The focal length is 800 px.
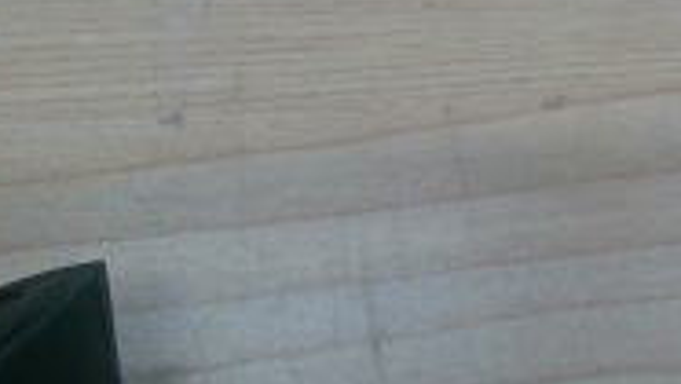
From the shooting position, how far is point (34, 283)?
0.09 meters

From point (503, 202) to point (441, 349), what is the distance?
2.4 centimetres

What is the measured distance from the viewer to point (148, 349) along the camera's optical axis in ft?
0.35

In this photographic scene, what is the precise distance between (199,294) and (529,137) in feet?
0.17

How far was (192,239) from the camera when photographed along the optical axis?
114 mm

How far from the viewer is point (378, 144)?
119 millimetres

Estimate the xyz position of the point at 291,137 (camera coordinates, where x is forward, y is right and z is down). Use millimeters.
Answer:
(121, -7, -8)

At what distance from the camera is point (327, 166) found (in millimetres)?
118

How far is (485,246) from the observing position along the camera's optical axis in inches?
4.26

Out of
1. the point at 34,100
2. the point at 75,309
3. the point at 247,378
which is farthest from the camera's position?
the point at 34,100

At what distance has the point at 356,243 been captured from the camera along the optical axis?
0.11 m

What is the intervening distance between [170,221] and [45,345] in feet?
0.14

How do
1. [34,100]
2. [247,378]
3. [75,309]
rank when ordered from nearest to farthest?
[75,309] → [247,378] → [34,100]

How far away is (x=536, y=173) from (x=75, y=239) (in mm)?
66

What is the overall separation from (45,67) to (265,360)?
0.06 meters

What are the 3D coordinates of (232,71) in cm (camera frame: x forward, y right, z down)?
(12.8, -1.6, -1.8)

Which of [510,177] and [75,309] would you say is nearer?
[75,309]

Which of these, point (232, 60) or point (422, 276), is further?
point (232, 60)

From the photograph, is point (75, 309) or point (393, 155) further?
point (393, 155)

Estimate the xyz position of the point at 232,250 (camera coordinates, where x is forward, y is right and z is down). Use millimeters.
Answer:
(112, -15, 8)

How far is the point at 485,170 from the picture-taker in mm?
115

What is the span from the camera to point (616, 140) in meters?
0.12

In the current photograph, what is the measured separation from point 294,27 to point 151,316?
5.2 cm
